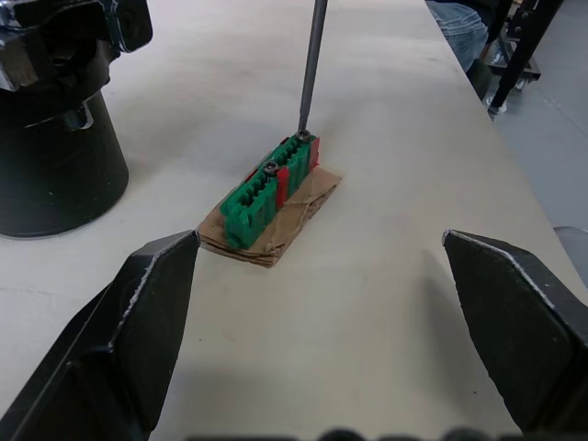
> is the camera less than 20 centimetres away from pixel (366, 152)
Yes.
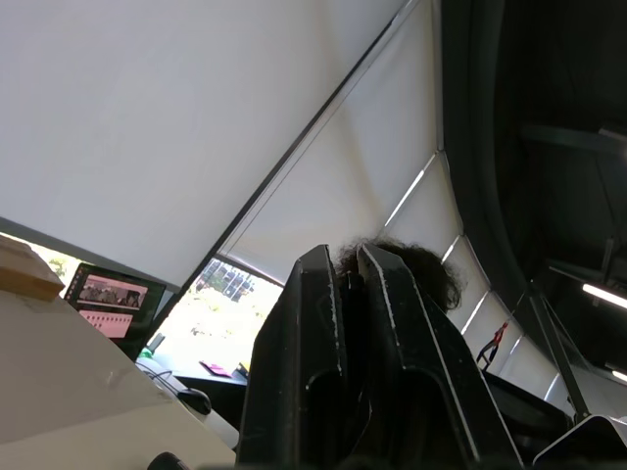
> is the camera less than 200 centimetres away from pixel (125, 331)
Yes.
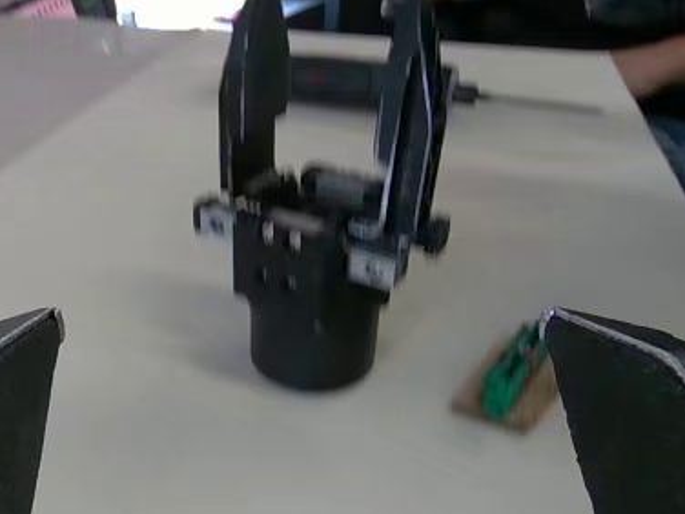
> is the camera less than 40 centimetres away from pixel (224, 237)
Yes.
